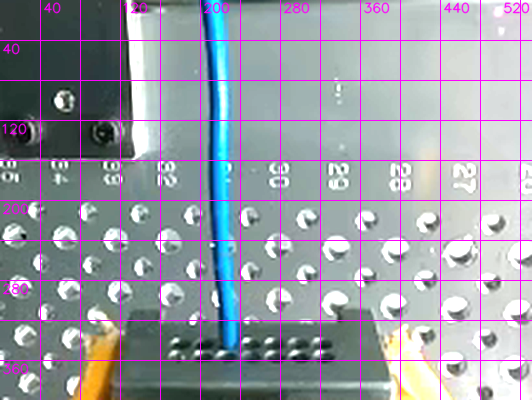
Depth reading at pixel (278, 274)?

27.2 centimeters

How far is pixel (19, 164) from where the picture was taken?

28.1 centimeters

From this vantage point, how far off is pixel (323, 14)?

25.1 centimeters

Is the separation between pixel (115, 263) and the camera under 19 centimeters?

no

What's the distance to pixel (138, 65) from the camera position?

26.4 centimeters

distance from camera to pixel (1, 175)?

28.3 centimeters

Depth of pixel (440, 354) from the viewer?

26.8 centimeters

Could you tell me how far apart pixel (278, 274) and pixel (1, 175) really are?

10.7 centimeters

